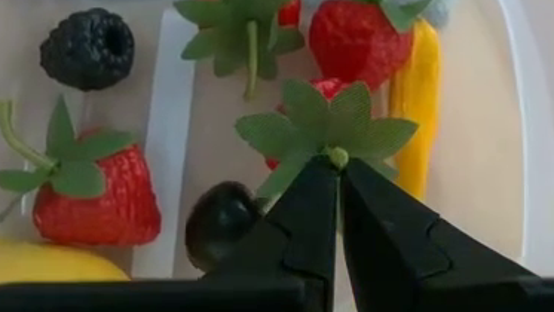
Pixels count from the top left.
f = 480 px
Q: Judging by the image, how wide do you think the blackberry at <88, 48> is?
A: 2.6 cm.
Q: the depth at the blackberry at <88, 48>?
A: 13.1 cm.
